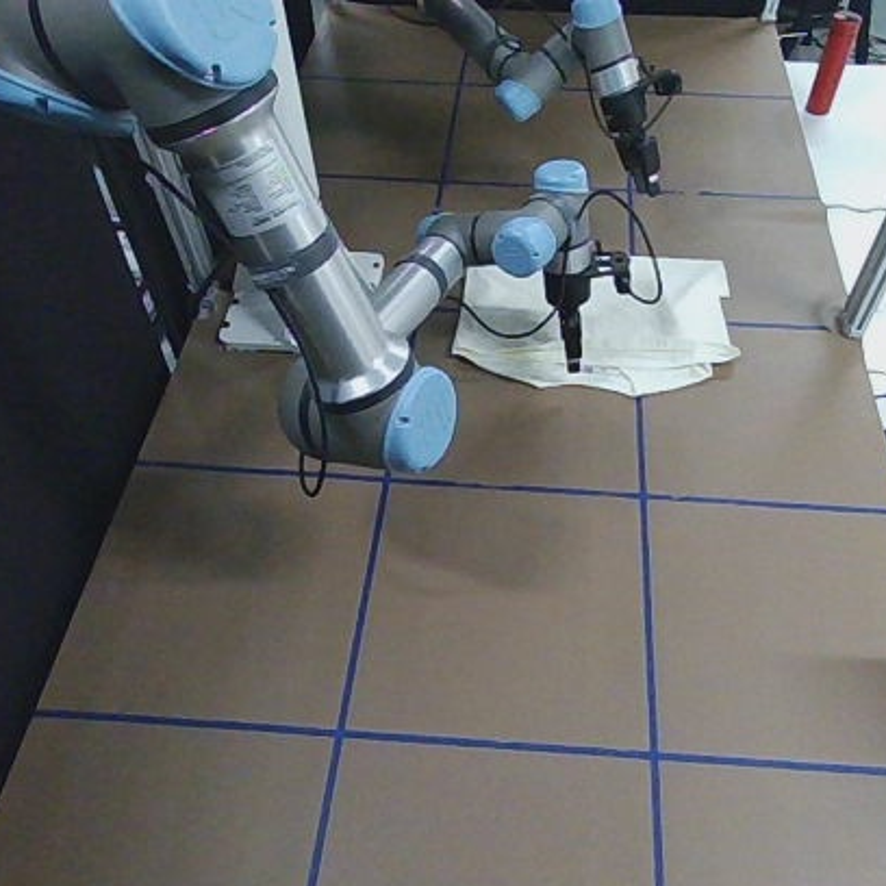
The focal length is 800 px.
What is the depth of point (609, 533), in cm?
119.5
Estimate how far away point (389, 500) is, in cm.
122.8
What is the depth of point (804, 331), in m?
1.45
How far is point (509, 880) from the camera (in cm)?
92.3
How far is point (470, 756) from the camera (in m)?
1.00
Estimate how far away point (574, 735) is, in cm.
101.8
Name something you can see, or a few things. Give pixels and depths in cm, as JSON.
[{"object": "red water bottle", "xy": [834, 59], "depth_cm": 195.4}]
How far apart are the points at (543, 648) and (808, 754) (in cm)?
35.8
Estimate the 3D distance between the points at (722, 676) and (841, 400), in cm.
57.1
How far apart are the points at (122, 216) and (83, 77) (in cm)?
72.5
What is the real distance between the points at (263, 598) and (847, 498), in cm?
88.4
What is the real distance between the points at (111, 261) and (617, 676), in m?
0.97
